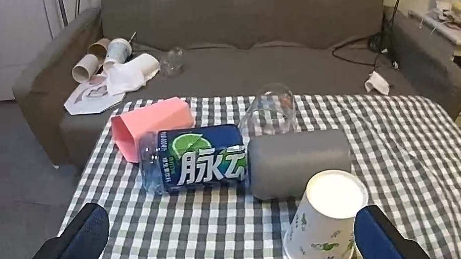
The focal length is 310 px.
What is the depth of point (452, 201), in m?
0.303
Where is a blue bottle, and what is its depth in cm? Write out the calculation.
Location: (188, 158)
Endpoints: (139, 164), (245, 153)
Size in the image = √((245 - 139)² + (164 - 153)²) = 107 px
Actual size ≈ 11.0 cm
Distance = focal length · actual size / size in the image = 310 · 11.0 / 107 = 31.9 cm
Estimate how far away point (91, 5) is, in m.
1.217
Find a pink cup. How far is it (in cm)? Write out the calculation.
Location: (172, 113)
Endpoints: (116, 145), (186, 103)
Size in the image = √((186 - 116)² + (145 - 103)²) = 82 px
Actual size ≈ 11.1 cm
Distance = focal length · actual size / size in the image = 310 · 11.1 / 82 = 42.0 cm
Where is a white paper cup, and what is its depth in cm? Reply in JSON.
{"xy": [320, 236], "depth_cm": 23.0}
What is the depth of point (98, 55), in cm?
106.0
